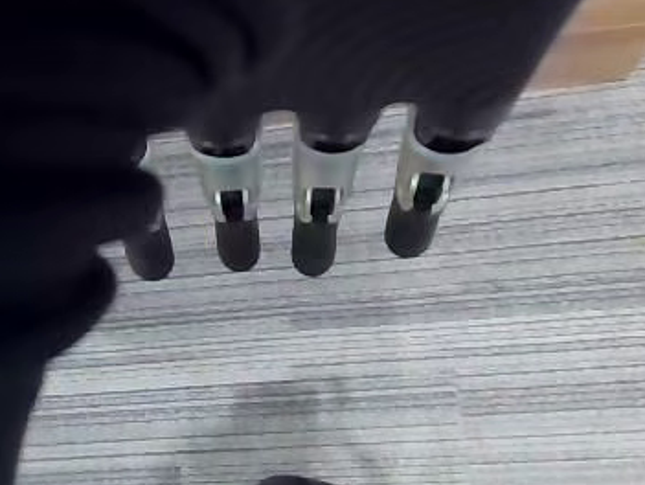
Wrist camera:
Would you say the spot at pixel 173,287 is behind the spot at pixel 377,13, depth-wise, from the camera's view? Write 1 for yes and 0 for no.
1
Would you say the spot at pixel 48,158 is behind the spot at pixel 491,311, depth-wise, from the camera's view? Write 1 for yes and 0 for no.
0
Would you say the spot at pixel 350,340 is behind the spot at pixel 164,10, depth-wise, from the camera's view? Write 1 for yes and 0 for no.
1
